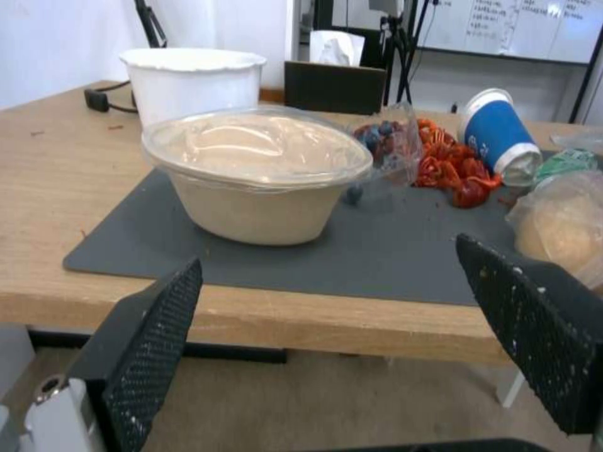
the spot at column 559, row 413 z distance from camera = 7.4 cm
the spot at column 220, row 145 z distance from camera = 32.4 cm
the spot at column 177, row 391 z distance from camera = 104.8 cm
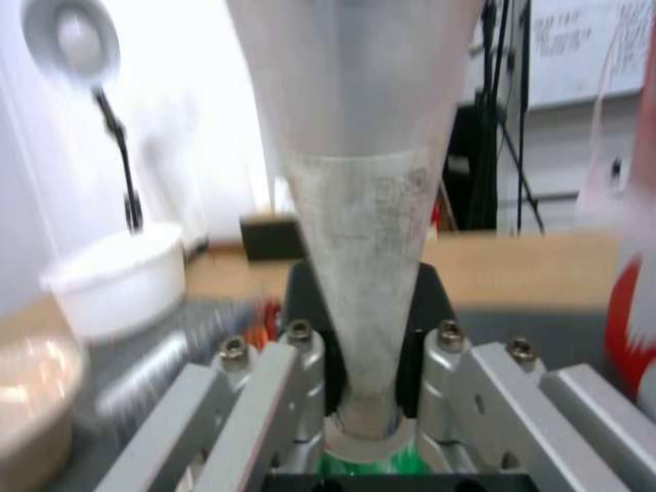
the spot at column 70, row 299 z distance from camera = 52.8 cm
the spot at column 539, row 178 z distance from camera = 225.1 cm
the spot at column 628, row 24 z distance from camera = 174.7 cm
